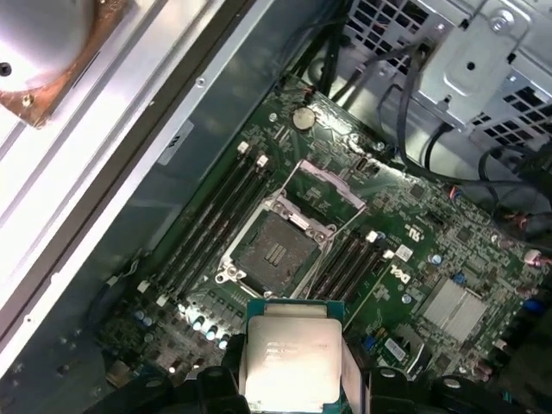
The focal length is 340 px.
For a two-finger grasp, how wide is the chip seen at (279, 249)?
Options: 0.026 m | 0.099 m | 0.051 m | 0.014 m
0.051 m
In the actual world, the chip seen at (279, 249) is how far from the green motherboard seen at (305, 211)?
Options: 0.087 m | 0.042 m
0.042 m
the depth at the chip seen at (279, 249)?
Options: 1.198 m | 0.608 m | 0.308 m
0.308 m
